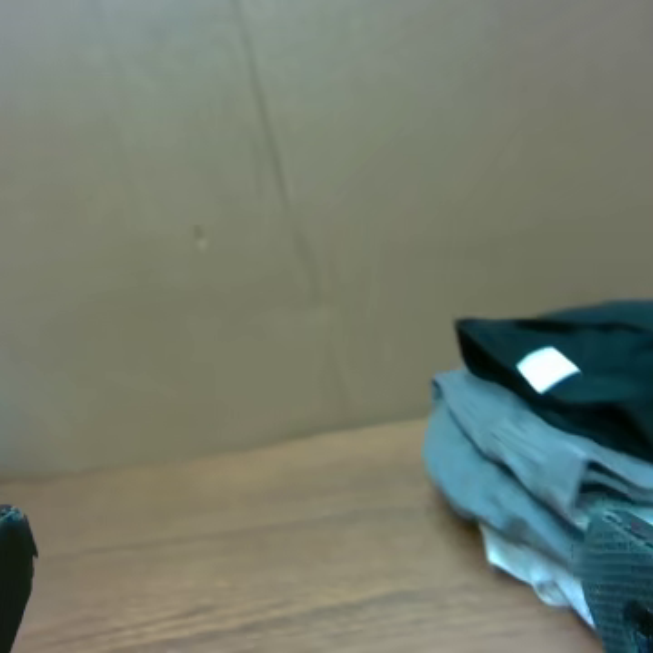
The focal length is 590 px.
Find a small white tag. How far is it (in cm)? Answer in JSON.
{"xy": [543, 365], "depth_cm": 44.0}
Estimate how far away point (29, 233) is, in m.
0.637
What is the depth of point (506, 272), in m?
0.594
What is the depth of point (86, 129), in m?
0.592
